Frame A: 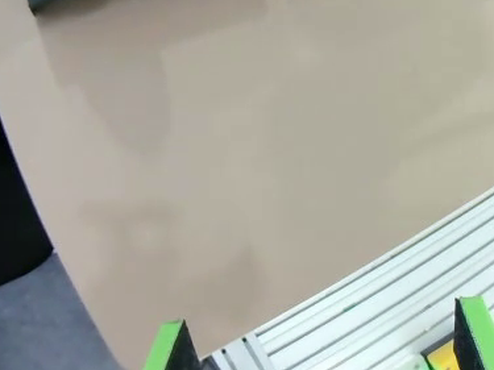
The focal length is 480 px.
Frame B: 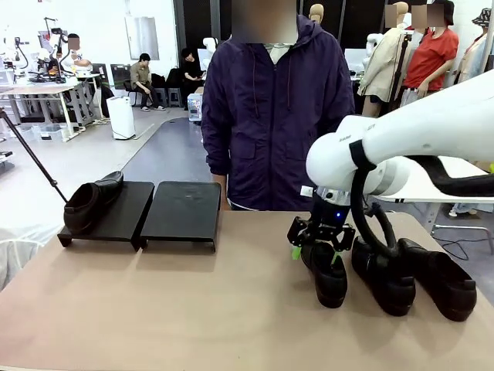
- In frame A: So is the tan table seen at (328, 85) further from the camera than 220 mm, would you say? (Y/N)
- Y
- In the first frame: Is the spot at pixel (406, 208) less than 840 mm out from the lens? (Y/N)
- Y
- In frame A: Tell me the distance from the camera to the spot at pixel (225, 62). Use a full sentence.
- In camera coordinates, the spot at pixel (225, 62) has a depth of 450 mm.
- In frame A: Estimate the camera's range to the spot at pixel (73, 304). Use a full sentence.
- Seen from the camera, the spot at pixel (73, 304) lies at a depth of 1279 mm.
